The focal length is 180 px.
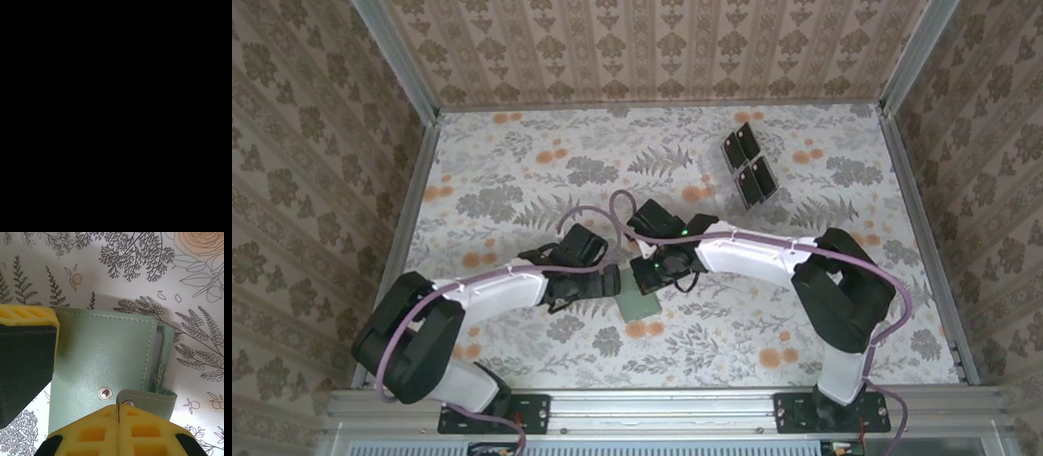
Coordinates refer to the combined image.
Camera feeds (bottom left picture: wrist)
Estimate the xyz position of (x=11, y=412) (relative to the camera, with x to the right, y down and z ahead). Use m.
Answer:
(-0.050, 0.034, 0.092)

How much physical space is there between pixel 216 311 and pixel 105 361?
0.074m

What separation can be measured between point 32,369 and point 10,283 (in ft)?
0.327

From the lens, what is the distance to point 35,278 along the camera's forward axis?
14.3cm

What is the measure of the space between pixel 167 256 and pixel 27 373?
105 mm

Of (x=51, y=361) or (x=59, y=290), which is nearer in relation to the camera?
(x=51, y=361)

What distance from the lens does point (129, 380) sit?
0.109 metres

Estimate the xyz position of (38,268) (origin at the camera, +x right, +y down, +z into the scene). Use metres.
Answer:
(-0.057, -0.058, 0.141)

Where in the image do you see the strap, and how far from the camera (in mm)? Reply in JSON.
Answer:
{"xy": [152, 396], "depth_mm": 101}

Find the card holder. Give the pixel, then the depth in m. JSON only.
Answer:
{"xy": [101, 358], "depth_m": 0.111}

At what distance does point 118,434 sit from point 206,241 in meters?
0.115

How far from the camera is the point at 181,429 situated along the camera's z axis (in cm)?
6.5

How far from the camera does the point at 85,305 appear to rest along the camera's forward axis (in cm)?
13.4

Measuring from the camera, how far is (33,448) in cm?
16.9

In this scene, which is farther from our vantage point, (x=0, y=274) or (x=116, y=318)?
(x=0, y=274)

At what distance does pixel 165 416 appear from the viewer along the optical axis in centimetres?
10.6

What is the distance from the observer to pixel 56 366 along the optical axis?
123mm

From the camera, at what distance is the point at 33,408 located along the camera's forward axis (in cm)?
16.3

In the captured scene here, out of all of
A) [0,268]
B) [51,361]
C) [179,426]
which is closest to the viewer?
[179,426]
